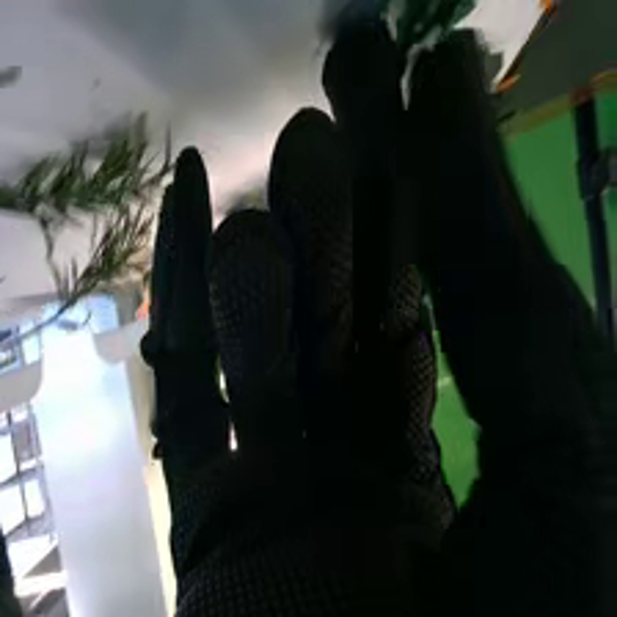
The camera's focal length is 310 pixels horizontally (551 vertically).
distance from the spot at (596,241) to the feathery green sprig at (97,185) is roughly 546 mm
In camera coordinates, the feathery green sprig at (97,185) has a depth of 101 mm.
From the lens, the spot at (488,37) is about 134 mm away.
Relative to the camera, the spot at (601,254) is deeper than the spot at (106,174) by 306 mm.
